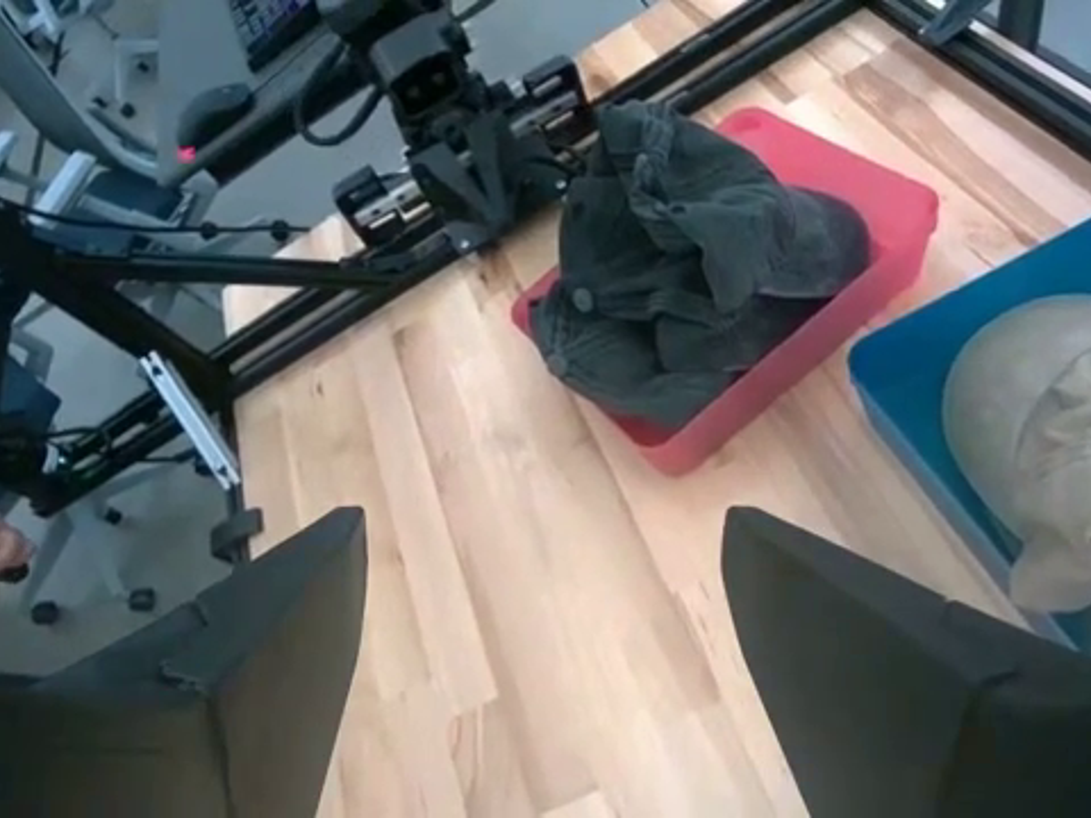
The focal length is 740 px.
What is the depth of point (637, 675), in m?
0.48
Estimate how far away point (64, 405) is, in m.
1.94
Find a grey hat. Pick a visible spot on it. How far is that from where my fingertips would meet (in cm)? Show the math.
Where the fingertips would meet: pixel (552, 540), depth ≈ 10.9 cm
Grey hat: pixel (710, 253), depth ≈ 43.9 cm
Forward = object depth - fingertip depth = 43.9 - 10.9 = 33.0 cm
Right of the fingertips ≈ 12.6 cm
Down from the fingertips ≈ -11.5 cm
Distance = sqrt(forward^2 + right^2 + down^2) = sqrt(33.0^2 + 12.6^2 + (-11.5)^2) = 37.1 cm
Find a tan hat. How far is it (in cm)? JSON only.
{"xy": [1080, 385], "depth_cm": 34.9}
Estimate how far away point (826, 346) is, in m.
0.51
